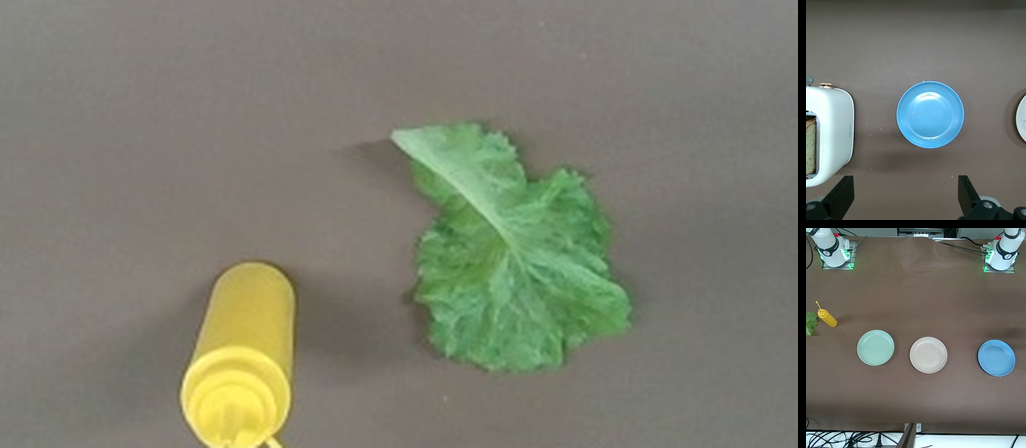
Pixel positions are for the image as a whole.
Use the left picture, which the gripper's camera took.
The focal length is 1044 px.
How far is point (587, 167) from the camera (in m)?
0.58
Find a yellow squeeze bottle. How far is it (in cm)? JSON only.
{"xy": [240, 357], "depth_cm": 45.3}
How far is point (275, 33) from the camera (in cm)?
56.8
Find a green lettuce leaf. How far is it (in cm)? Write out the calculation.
Pixel: (514, 255)
Edges: (502, 133), (531, 372)
Size in the image = √((531 − 502)² + (372 − 133)²) = 241 px
True size ≈ 14.0 cm
Distance = focal length × true size ÷ size in the image = 1044 × 14.0 ÷ 241 = 60.6 cm
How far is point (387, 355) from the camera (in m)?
0.60
